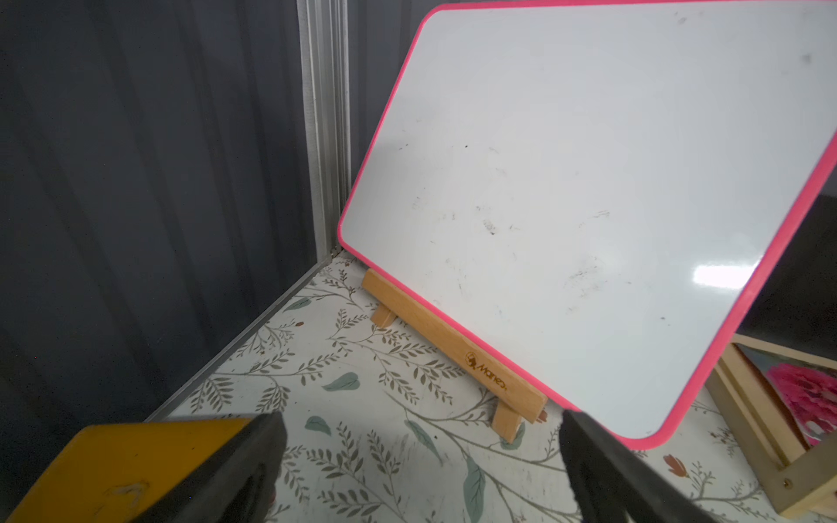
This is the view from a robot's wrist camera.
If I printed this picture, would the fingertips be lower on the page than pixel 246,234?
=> Yes
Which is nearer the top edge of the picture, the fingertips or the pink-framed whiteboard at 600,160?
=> The pink-framed whiteboard at 600,160
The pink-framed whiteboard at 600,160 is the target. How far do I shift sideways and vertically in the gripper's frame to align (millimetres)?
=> Right 134 mm, up 52 mm
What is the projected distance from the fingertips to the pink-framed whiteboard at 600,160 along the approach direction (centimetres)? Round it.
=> 16 cm
